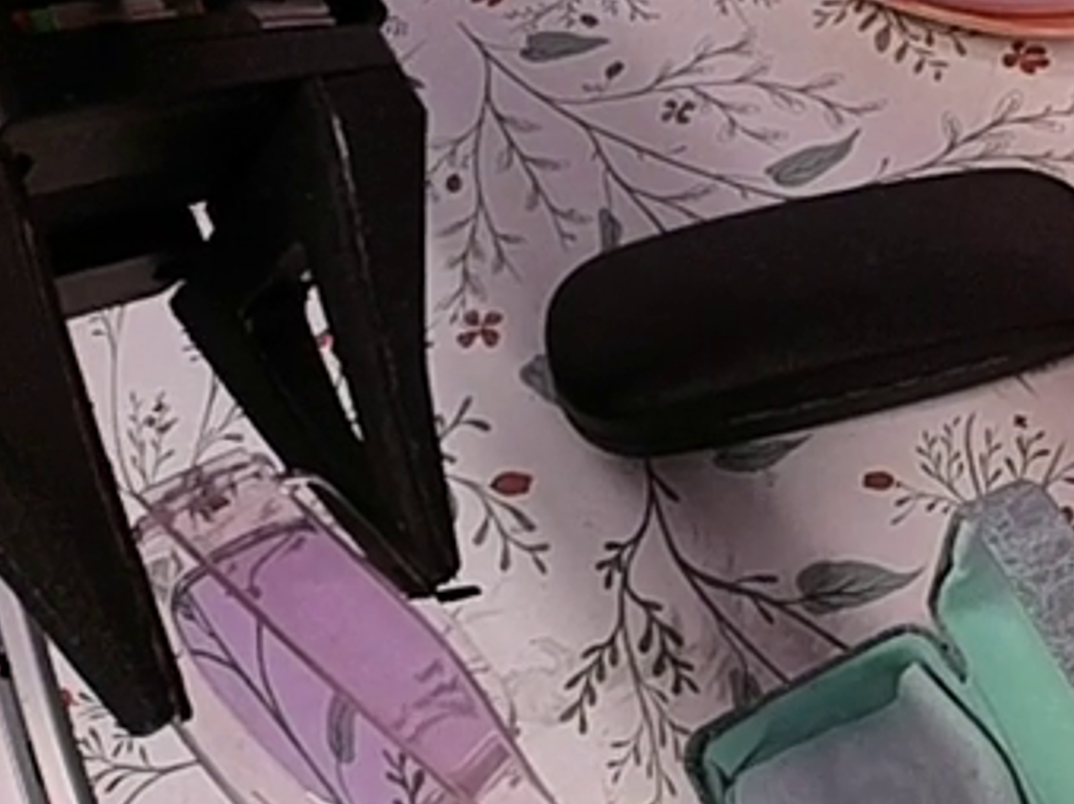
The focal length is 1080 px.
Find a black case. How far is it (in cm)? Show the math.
Position in the image: (809, 311)
Opposite edges: (811, 200), (860, 413)
Size in pixels = sqrt((860 - 811)**2 + (413 - 200)**2) = 219 px
Physical size ~ 5.9 cm
Depth = focal length * physical size / size in pixels = 1080 * 5.9 / 219 = 29.1 cm
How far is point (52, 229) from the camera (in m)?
0.16
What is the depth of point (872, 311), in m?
0.27
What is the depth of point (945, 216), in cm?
27.7
